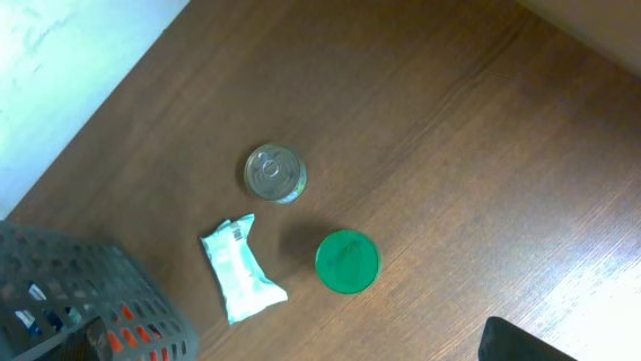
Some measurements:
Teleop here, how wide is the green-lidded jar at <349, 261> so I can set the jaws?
roughly 6.5 cm

